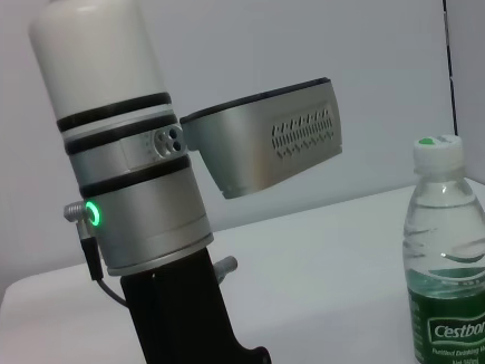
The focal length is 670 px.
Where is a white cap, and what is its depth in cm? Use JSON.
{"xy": [439, 153], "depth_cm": 41.8}
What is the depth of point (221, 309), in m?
0.352
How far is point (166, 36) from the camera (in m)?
0.815
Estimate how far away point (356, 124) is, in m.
0.912
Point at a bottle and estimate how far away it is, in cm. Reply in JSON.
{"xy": [449, 256], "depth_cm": 42.8}
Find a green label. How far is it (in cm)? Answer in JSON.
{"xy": [456, 331], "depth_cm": 43.4}
